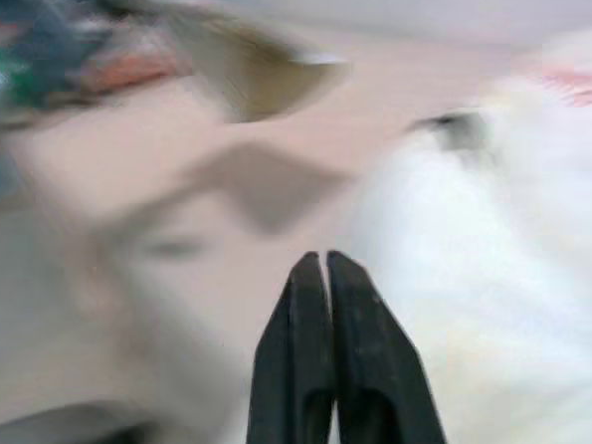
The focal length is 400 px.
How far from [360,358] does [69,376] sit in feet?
3.30

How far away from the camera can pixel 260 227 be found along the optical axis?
18.31 inches

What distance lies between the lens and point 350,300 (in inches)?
3.19

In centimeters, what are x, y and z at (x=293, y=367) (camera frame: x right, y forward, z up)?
(-0.1, 6.9, -2.5)

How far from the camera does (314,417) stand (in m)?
0.07

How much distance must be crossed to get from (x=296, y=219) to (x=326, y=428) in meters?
0.40

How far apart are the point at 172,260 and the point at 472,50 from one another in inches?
30.74

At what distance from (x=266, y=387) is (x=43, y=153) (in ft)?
2.78

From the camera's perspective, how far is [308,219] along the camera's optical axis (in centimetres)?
45.9

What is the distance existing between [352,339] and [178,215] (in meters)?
0.47

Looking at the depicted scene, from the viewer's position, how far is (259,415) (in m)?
0.06

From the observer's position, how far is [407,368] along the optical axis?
2.74 inches

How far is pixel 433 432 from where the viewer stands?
0.06m

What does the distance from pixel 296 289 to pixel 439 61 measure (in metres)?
0.89

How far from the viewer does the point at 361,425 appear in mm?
70

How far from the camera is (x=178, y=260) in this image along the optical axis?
1.473 ft

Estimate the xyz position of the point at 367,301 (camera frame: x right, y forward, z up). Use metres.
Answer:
(0.014, 0.081, -0.016)

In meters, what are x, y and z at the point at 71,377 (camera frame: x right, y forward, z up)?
(-0.490, 0.874, -0.340)
